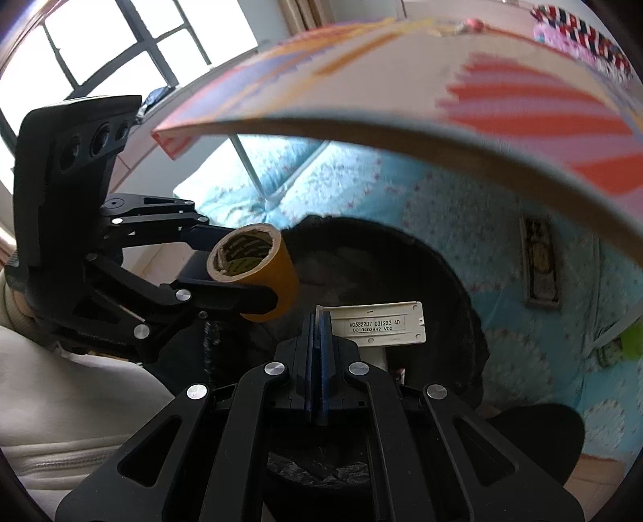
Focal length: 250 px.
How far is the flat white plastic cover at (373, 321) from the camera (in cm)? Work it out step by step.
Physical size ~ 2.3 cm
Edge pixels: (373, 304), (375, 347)
Size in the image = sqrt((375 - 373)**2 + (347 - 304)**2) = 43 px
Depth = focal length * physical size / size in the image = 250 * 2.3 / 43 = 13.4 cm
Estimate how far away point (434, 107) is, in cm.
9.5
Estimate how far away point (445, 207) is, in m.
0.355
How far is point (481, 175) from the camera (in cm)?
8.1
